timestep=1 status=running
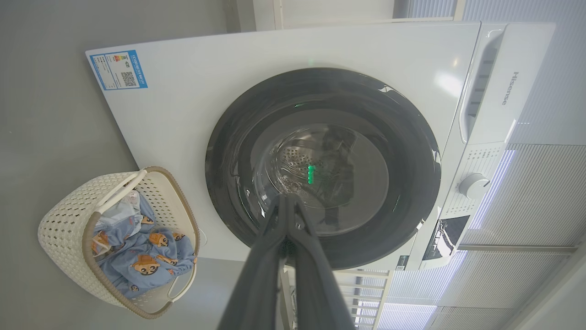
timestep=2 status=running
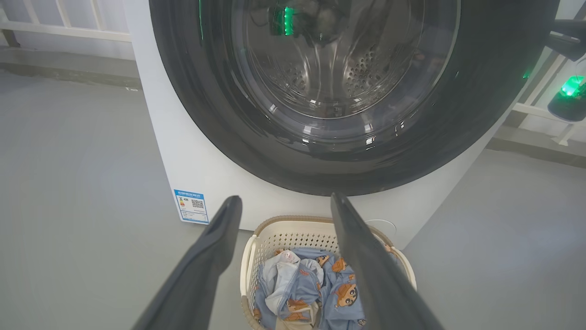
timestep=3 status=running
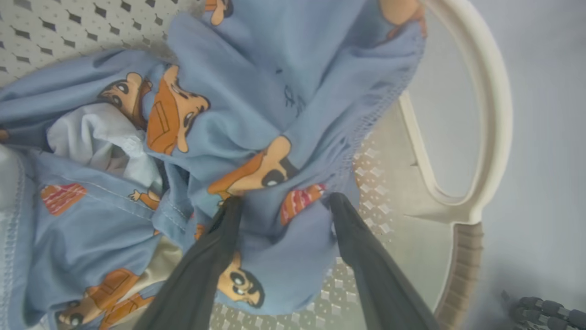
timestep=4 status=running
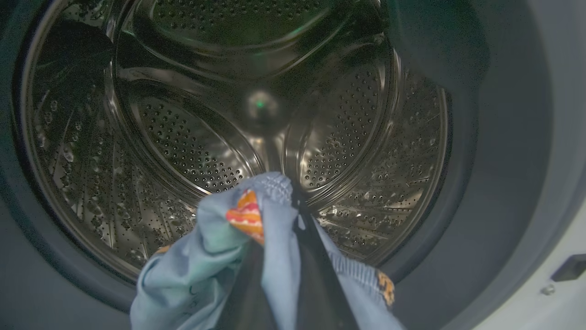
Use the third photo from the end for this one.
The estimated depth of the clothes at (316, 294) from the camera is 16.8 inches.
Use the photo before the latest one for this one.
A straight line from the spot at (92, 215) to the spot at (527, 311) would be 20.8 inches long.
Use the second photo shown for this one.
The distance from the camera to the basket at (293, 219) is 18.7 inches.
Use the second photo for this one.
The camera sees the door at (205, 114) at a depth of 13.4 inches.
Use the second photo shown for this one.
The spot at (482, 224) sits 27.5 inches from the camera.
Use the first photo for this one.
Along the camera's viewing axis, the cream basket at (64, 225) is 12.9 inches out.
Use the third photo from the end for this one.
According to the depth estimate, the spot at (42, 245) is 18.8 inches from the camera.
